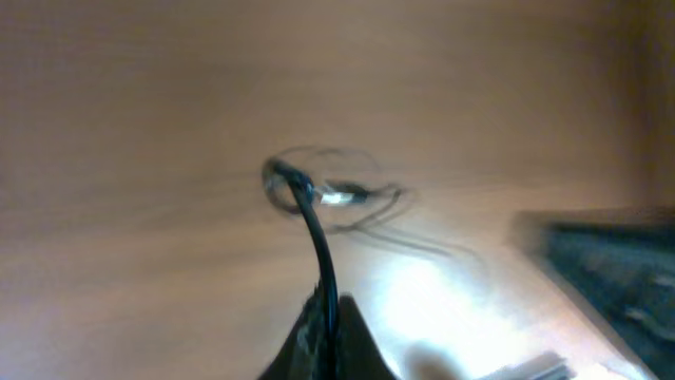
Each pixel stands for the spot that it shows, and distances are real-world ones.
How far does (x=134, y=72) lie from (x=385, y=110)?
0.282 metres

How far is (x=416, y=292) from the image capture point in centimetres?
46.1

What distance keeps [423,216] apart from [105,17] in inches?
16.41

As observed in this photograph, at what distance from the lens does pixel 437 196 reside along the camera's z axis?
1.544 ft

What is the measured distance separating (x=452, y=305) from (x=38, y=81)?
21.15 inches

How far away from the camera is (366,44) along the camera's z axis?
0.428 m

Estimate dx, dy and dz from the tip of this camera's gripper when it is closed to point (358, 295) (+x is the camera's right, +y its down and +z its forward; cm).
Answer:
(2.6, 9.7, 33.4)

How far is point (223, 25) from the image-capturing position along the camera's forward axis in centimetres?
36.5

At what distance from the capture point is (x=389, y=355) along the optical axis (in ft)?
1.470

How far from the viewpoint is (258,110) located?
380 millimetres

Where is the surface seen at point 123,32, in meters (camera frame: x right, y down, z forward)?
(-0.209, -0.154, 0.331)

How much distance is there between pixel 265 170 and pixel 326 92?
4.69 inches

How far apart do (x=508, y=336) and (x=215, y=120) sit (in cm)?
52.1

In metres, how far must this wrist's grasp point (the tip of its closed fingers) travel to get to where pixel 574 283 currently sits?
0.150

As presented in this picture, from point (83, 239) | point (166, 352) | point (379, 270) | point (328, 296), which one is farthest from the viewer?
point (379, 270)

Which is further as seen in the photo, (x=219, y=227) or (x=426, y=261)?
(x=426, y=261)

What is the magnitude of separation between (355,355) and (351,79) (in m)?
0.395

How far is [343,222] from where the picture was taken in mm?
420

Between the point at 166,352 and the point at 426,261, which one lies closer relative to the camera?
the point at 166,352

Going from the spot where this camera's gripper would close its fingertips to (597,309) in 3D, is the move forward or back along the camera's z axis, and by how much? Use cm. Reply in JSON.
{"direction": "forward", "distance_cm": 7.7}

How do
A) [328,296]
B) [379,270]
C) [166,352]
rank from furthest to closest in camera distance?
1. [379,270]
2. [166,352]
3. [328,296]

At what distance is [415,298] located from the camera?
0.460 metres

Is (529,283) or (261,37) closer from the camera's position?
(261,37)

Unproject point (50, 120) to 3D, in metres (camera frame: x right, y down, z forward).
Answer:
(-0.264, -0.064, 0.310)

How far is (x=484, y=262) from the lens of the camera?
1.657ft

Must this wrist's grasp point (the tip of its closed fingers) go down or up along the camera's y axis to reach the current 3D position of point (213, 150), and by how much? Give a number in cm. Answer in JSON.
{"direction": "up", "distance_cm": 7.6}

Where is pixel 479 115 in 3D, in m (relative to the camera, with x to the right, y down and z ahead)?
(0.205, -0.109, 0.496)
